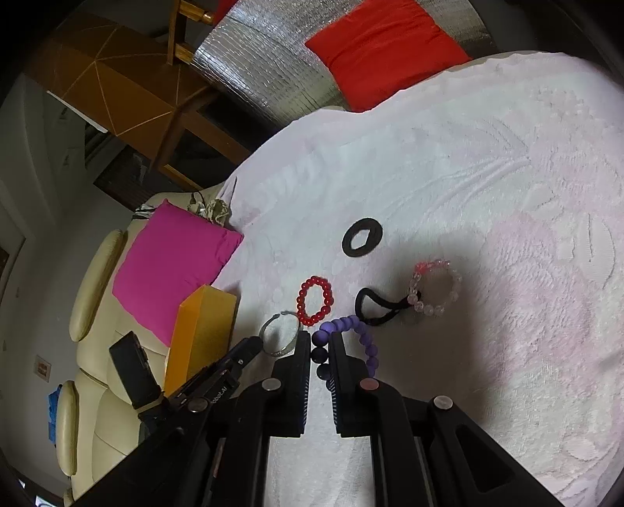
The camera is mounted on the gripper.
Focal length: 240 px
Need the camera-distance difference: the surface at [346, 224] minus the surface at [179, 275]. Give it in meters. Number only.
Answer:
-0.275
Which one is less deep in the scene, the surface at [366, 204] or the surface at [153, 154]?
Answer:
surface at [366, 204]
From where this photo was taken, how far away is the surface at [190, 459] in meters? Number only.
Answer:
0.040
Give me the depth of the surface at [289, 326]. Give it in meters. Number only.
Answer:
0.281
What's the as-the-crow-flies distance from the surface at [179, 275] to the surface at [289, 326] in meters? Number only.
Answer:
0.441
